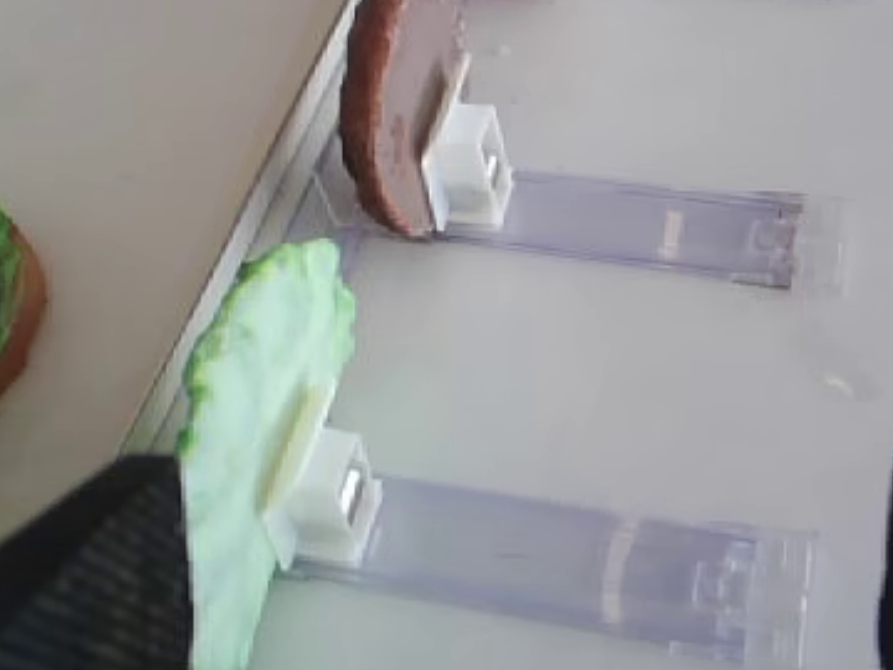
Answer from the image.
Measured at the fingertips, my distance to the tray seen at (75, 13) is 397 millimeters.
